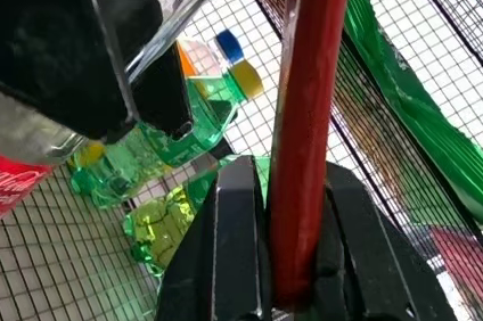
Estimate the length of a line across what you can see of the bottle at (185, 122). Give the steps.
Physical span ~ 15.9 cm
Endpoints: (83, 193), (257, 73)
Apparent span = sqrt((257 - 83)**2 + (193 - 73)**2) = 211 px
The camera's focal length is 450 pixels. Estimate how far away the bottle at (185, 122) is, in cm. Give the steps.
Depth = focal length * physical span / apparent span = 450 * 15.9 / 211 = 33.9 cm
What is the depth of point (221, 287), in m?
0.060
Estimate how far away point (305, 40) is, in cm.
6.3
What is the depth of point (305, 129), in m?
0.062
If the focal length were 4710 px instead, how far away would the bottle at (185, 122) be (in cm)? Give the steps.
Depth = focal length * physical span / apparent span = 4710 * 15.9 / 211 = 354.9 cm
